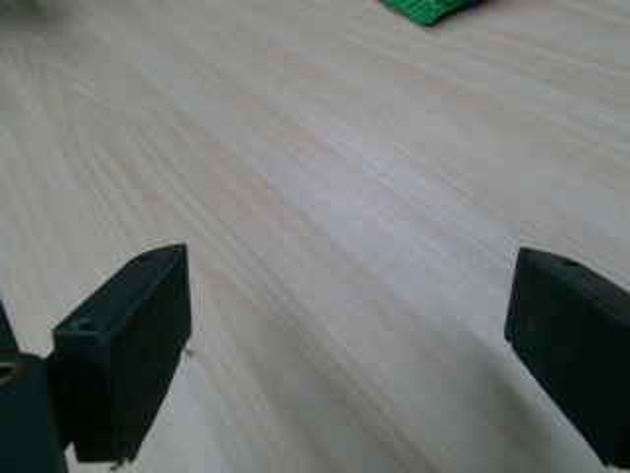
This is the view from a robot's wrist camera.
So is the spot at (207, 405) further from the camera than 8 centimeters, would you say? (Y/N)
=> Y.
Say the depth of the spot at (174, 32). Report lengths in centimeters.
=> Around 24.2 centimeters.
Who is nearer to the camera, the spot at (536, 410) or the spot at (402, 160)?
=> The spot at (536, 410).
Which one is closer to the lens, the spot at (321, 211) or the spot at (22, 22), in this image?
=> The spot at (321, 211).
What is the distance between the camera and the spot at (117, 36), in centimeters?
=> Around 25.6 centimeters.
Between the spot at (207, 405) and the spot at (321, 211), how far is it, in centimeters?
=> Around 7.2 centimeters.
